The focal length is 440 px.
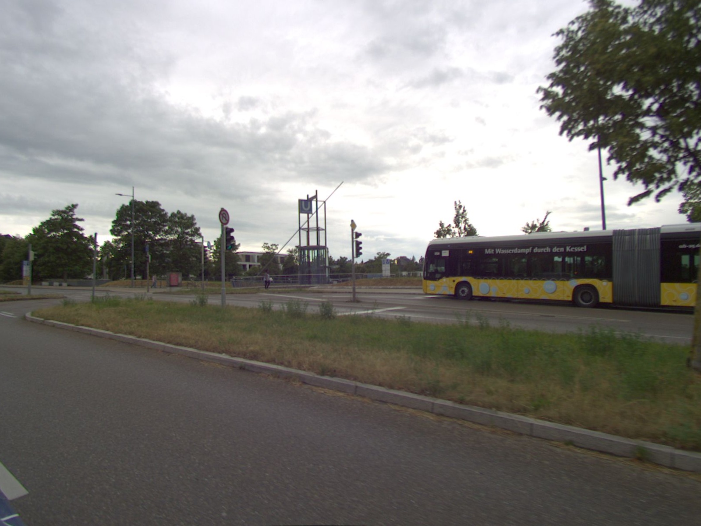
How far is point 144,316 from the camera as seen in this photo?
529 inches

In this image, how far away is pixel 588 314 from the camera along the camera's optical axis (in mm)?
18059

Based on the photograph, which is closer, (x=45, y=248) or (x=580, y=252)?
(x=580, y=252)

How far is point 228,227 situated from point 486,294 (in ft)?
45.1

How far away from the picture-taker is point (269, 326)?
10.8 metres

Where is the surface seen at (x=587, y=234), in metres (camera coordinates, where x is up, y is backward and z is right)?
(1.20, -19.80, 10.28)

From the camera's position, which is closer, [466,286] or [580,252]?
[580,252]

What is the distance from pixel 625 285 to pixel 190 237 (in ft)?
231

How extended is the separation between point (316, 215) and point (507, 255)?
33.4 m

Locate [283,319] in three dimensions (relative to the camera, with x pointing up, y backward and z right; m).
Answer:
(-1.62, -12.83, -2.00)

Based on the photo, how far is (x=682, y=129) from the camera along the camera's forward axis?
512 centimetres

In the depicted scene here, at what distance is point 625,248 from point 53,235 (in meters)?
64.7

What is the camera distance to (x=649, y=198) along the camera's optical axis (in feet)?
20.1

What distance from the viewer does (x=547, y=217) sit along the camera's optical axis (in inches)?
1563

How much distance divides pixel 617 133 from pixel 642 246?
51.6ft

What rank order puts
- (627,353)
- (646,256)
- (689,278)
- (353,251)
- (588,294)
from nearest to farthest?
(627,353) < (689,278) < (646,256) < (588,294) < (353,251)

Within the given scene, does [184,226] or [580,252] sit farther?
[184,226]

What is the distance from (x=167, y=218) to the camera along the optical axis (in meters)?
74.4

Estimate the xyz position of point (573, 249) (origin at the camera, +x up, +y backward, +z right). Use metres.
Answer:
(0.58, -20.30, 9.94)

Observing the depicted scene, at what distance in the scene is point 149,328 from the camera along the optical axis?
34.6ft

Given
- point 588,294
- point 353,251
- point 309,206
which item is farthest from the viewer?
point 309,206

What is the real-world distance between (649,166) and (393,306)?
52.4ft

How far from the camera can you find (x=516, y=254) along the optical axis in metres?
21.9
